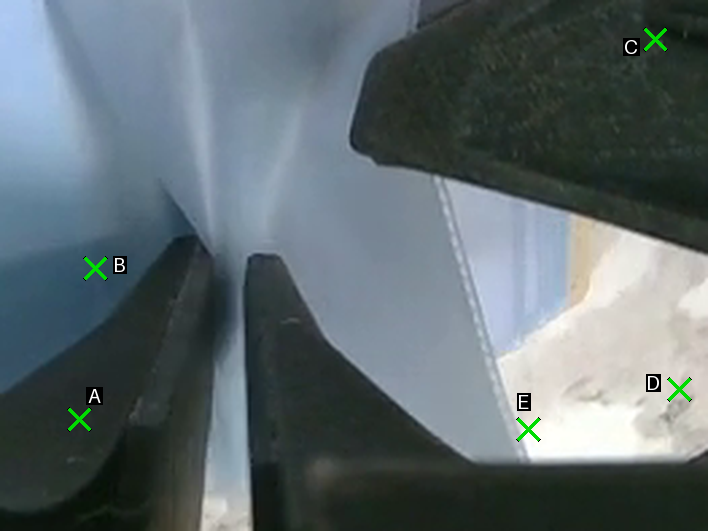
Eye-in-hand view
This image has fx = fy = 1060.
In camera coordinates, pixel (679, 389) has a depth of twenty-six centimetres.
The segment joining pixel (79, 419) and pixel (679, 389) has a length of twenty centimetres.
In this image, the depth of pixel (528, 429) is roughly twenty-three centimetres.
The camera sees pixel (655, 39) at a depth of twelve centimetres.
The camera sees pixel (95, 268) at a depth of fifteen centimetres.
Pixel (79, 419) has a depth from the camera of nine centimetres.
